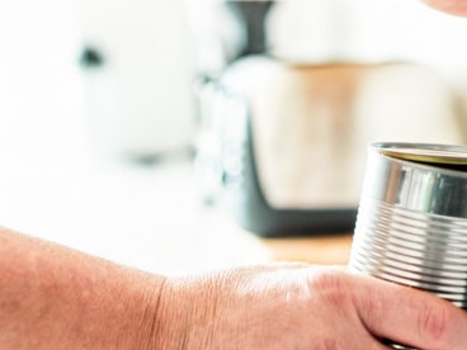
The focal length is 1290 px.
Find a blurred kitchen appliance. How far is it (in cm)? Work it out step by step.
Pixel: (309, 131)
Endpoints: (199, 156), (453, 95)
Size in the image = √((453 - 199)² + (156 - 95)²) = 261 px
Actual size ≈ 27.2 cm
Depth = focal length · actual size / size in the image = 1290 · 27.2 / 261 = 134.4 cm
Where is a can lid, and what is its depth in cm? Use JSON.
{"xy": [444, 154], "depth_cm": 62.5}
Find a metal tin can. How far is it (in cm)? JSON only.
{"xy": [434, 220], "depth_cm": 60.6}
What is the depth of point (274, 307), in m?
0.63
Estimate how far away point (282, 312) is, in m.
0.63
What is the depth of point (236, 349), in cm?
63.5
